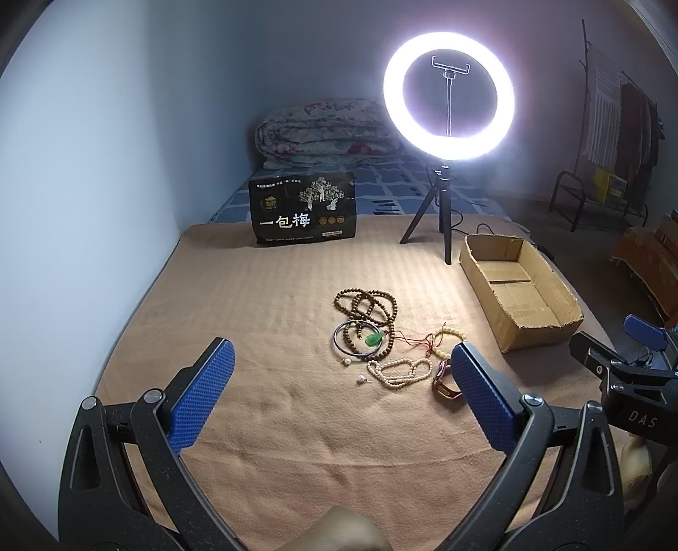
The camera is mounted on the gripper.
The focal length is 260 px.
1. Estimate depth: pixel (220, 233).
roughly 63.2cm
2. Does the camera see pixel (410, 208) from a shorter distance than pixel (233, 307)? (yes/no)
no
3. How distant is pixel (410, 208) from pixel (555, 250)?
roughly 110.0cm
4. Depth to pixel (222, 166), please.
roughly 84.9cm
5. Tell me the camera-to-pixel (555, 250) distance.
roughly 113.3cm
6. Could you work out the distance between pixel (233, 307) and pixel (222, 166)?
roughly 66.2cm
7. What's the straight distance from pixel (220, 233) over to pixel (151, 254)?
roughly 19.8cm
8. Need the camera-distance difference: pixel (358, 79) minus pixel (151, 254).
roughly 71.4cm
